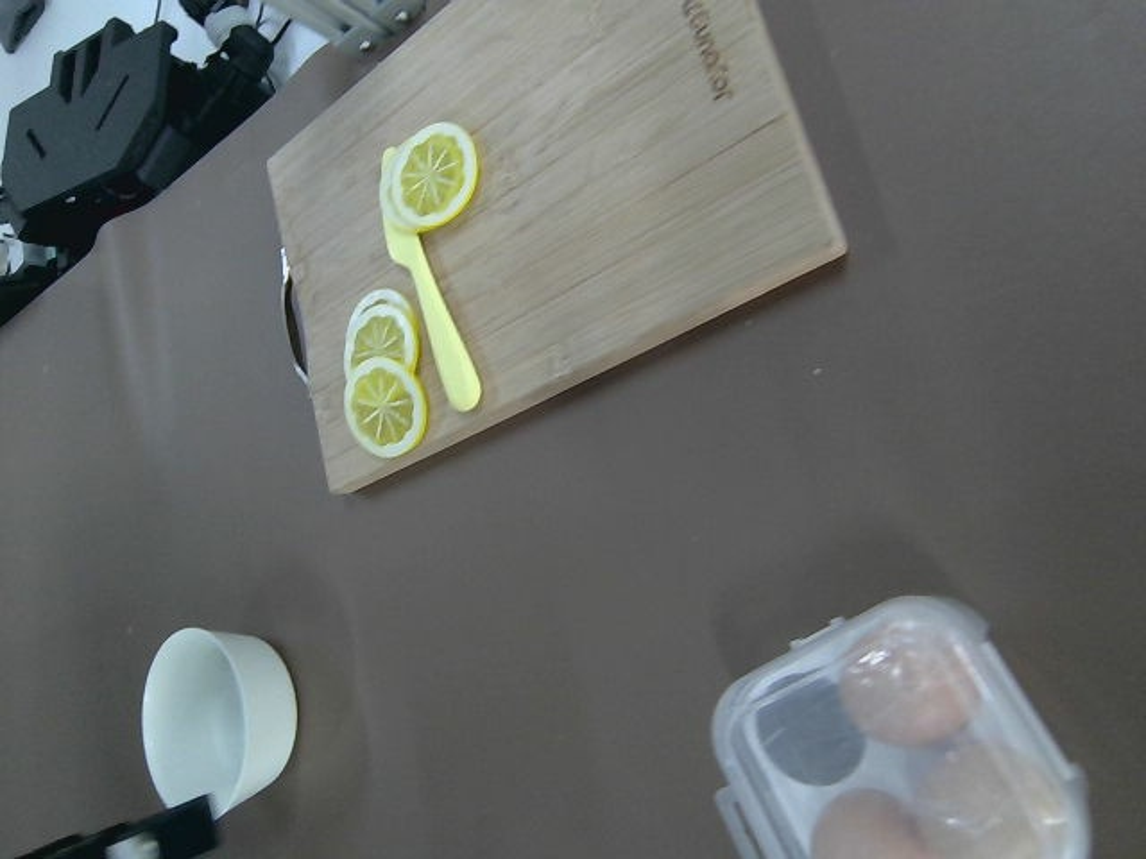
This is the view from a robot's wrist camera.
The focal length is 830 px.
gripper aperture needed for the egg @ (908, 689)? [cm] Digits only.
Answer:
4.4
